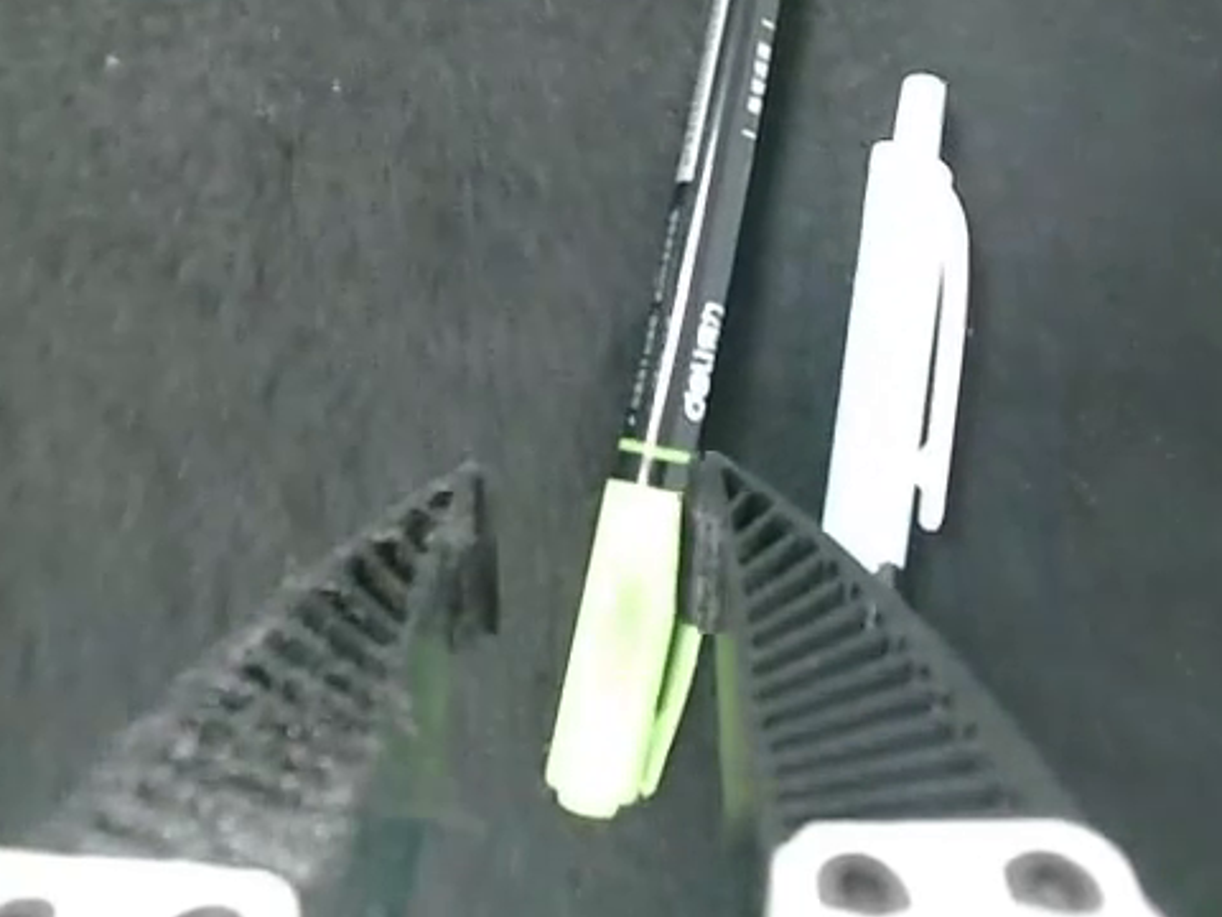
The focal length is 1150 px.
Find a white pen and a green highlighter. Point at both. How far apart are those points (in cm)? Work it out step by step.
White pen: pixel (902, 345), depth ≈ 15.5 cm
Green highlighter: pixel (711, 164), depth ≈ 15.5 cm
Offset across the image ≈ 3.5 cm
Depth offset = 15.5 - 15.5 = 0.0 cm
Straight-line distance = √(offset across the image² + depth offset²) = √(3.5² + 0.0²) = 3.5 cm
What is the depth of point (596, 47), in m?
0.16
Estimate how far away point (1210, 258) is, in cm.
15.9
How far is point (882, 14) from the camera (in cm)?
16.3
